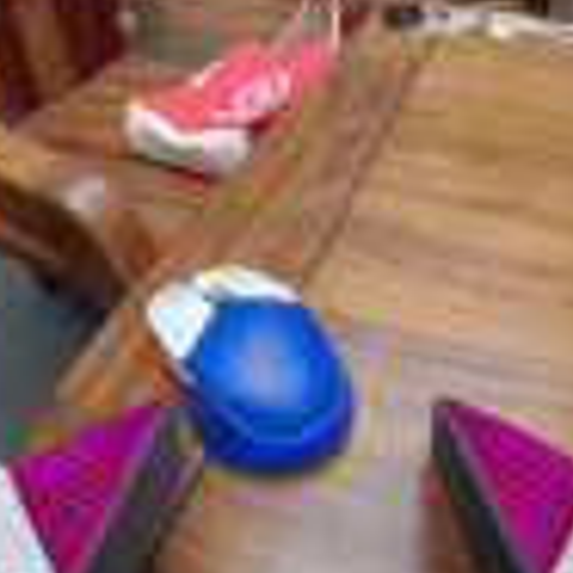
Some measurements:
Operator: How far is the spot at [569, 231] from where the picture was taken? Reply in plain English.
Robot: 28.7cm from the camera.
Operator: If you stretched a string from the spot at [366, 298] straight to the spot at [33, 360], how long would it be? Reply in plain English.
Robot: I'd say 87.9cm.
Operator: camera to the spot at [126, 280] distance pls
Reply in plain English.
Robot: The spot at [126, 280] sits about 39.6cm away.
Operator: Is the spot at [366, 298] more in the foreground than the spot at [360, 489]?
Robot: No.
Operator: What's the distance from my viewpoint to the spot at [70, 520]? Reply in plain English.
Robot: Depth: 9.8cm.
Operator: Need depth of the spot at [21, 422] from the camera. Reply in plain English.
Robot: 86.0cm, roughly.
